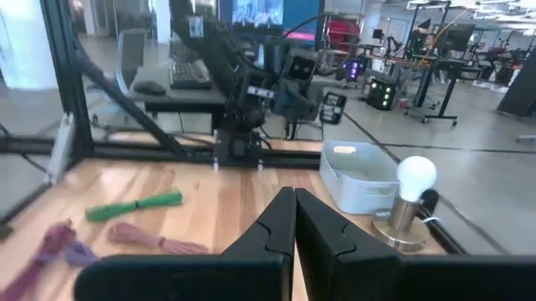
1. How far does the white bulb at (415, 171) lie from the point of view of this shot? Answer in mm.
Looks like 442 mm.
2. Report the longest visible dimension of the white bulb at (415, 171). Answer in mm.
Maybe 77 mm.
